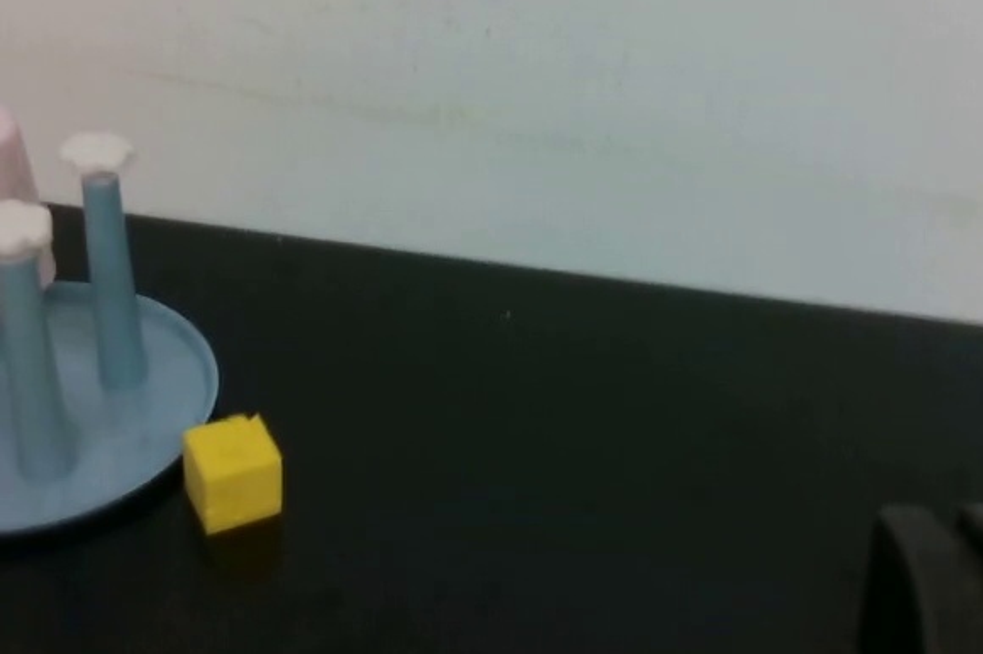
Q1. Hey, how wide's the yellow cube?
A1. ~3.3 cm

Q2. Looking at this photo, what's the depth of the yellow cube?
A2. ~34.9 cm

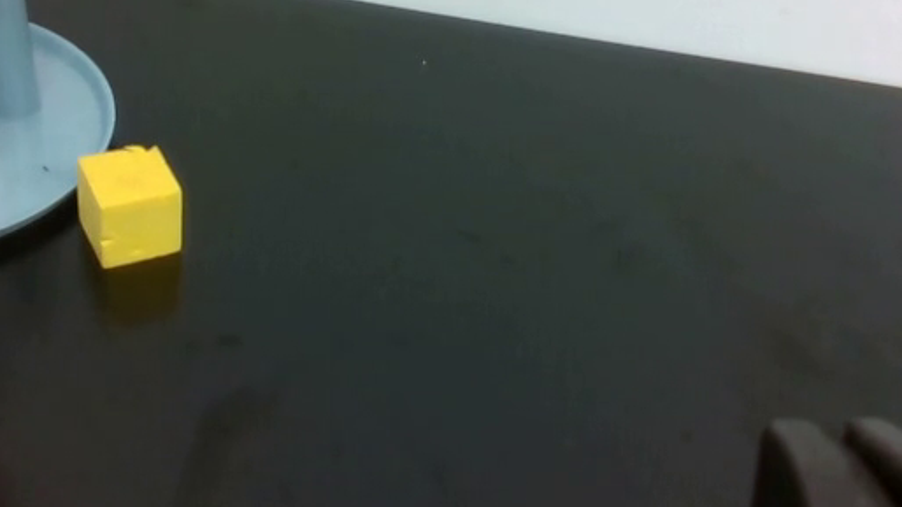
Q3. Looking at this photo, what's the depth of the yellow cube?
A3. ~33.0 cm

